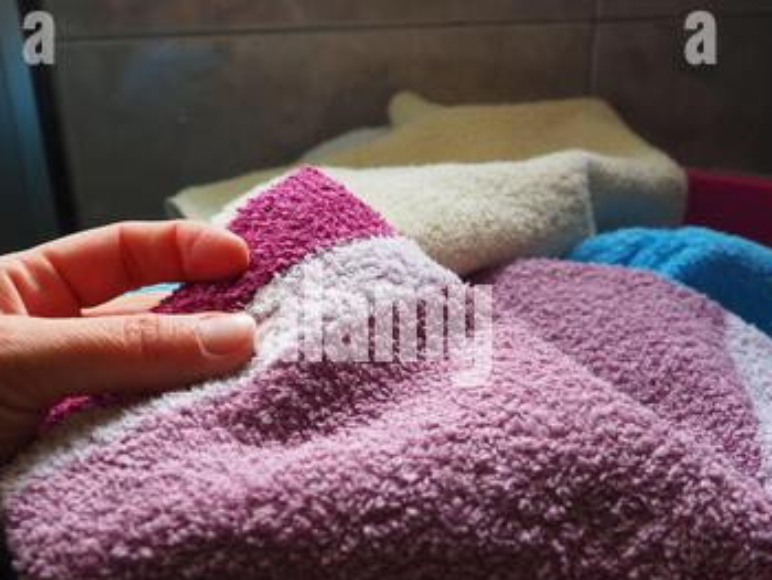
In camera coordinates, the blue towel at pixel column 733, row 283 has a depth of 72cm.
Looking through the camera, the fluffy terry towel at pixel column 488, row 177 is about 71cm away.
